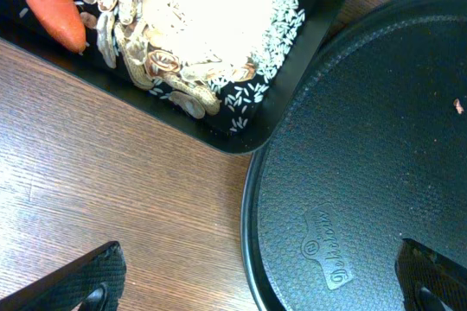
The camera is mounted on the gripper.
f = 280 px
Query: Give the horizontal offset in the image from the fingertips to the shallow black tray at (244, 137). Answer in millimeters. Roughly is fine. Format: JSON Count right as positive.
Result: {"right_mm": -13}
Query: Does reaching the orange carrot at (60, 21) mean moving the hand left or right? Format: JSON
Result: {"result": "left"}
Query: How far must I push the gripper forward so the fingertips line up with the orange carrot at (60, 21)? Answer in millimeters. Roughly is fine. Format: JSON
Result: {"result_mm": 110}
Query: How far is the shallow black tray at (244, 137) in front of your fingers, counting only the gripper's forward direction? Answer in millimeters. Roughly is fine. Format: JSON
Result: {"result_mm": 119}
